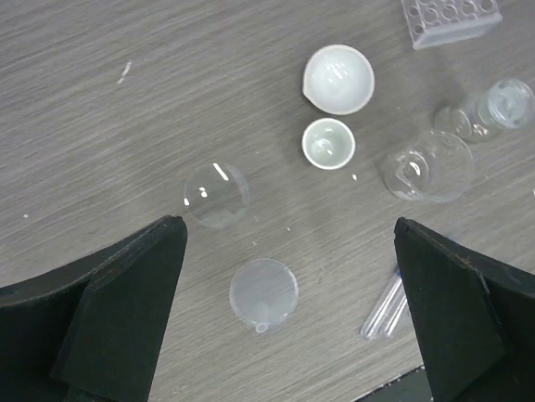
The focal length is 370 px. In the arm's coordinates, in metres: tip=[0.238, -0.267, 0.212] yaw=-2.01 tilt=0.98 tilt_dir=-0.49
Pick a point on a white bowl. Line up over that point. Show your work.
White bowl: pixel (338, 77)
Going straight down, the gripper lands at: (276, 222)
Gap right in the image: about 0.058 m
Gap up in the image: about 0.133 m
Image right, in the arm's axes = (cos(yaw), sin(yaw)) = (cos(-2.01), sin(-2.01)) = (-0.425, -0.905)
Image up, in the arm's axes = (-sin(yaw), cos(yaw)) = (0.905, -0.425)
Move = gap right * image right + gap up * image up = 0.058 * (-0.425, -0.905) + 0.133 * (0.905, -0.425) = (0.096, -0.109) m
Target = tip + move = (0.238, -0.267) + (0.096, -0.109) = (0.334, -0.376) m
Length of the move = sqrt(0.096^2 + (-0.109)^2) = 0.145 m
Lined up already (within 0.02 m)? 0.145 >= 0.02, so no
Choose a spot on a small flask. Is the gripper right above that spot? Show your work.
Small flask: pixel (497, 110)
Going straight down, the gripper lands at: (276, 222)
Gap right in the image: about 0.165 m
Gap up in the image: about 0.084 m
Image right, in the arm's axes = (cos(yaw), sin(yaw)) = (cos(-2.01), sin(-2.01)) = (-0.425, -0.905)
Image up, in the arm's axes = (-sin(yaw), cos(yaw)) = (0.905, -0.425)
Move = gap right * image right + gap up * image up = 0.165 * (-0.425, -0.905) + 0.084 * (0.905, -0.425) = (0.006, -0.185) m
Target = tip + move = (0.238, -0.267) + (0.006, -0.185) = (0.244, -0.452) m
Length of the move = sqrt(0.006^2 + (-0.185)^2) = 0.185 m
Lined up (within 0.02 m)? 0.185 >= 0.02, so no
